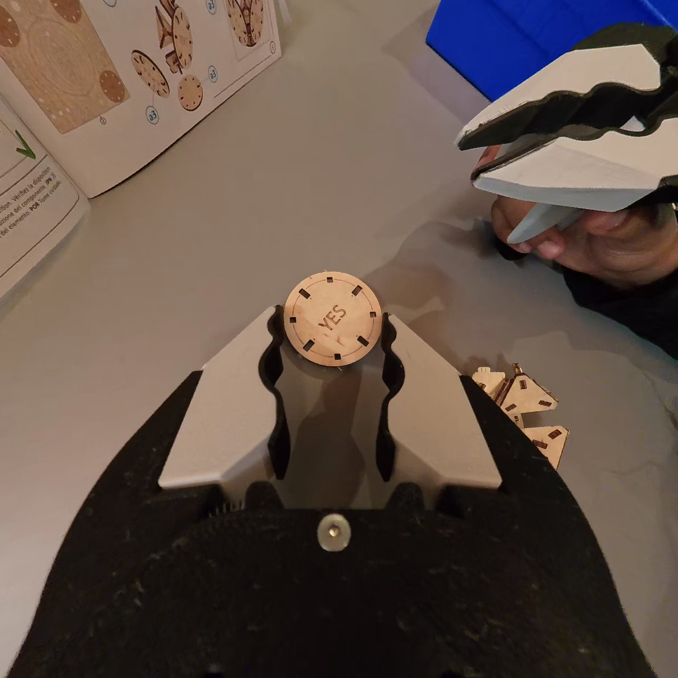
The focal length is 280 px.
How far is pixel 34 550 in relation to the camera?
0.331 feet

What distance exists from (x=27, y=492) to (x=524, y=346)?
0.279 metres

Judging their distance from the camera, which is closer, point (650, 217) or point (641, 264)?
point (650, 217)

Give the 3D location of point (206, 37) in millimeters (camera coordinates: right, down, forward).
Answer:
(-74, -168, 159)

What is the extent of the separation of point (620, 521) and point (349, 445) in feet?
0.662

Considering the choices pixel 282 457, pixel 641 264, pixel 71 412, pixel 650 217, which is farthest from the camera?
pixel 641 264

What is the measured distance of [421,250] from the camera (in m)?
0.205

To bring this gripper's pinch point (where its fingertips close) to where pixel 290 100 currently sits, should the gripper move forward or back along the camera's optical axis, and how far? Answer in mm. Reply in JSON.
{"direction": "forward", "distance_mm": 52}

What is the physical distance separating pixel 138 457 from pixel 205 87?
20.7cm

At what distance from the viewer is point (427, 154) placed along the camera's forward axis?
23.9cm

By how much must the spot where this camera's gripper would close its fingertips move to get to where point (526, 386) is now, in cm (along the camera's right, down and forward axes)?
(10.7, 4.2, 0.9)

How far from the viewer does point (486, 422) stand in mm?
76

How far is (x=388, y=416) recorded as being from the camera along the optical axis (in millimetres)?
77

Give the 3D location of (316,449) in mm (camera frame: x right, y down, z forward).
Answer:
(-11, 55, 142)

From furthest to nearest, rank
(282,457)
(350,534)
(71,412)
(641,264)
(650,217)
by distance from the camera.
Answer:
(641,264) → (650,217) → (71,412) → (282,457) → (350,534)

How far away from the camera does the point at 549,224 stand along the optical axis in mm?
142

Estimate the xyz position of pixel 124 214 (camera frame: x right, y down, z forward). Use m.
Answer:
(-0.109, -0.064, 0.145)

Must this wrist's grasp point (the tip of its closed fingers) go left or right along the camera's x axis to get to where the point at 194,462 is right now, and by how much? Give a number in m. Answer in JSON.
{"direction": "left", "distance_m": 0.033}

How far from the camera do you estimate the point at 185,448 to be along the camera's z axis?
6.8 centimetres

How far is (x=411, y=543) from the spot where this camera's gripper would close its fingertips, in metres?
0.116

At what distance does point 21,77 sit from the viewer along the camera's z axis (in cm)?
10.4

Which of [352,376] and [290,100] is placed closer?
[352,376]

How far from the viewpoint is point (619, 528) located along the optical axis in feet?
0.626

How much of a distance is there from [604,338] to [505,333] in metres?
0.113

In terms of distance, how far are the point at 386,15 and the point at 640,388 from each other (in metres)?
0.417

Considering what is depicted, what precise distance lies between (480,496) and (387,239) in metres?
0.172

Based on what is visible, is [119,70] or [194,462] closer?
[194,462]
